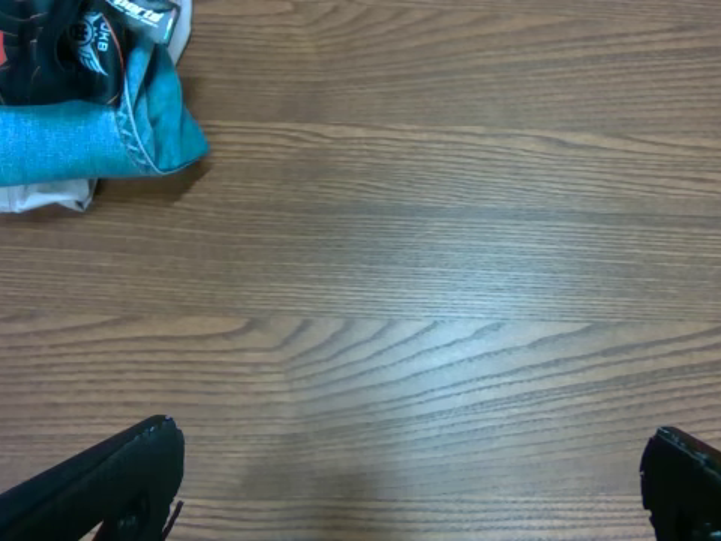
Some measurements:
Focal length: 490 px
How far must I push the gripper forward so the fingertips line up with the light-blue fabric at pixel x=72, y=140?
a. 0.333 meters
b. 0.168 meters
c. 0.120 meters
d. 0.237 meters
d
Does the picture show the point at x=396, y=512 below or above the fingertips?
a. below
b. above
a
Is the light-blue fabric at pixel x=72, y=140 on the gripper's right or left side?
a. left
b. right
a
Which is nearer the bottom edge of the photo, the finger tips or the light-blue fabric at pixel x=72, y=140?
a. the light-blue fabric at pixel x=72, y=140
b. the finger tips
b
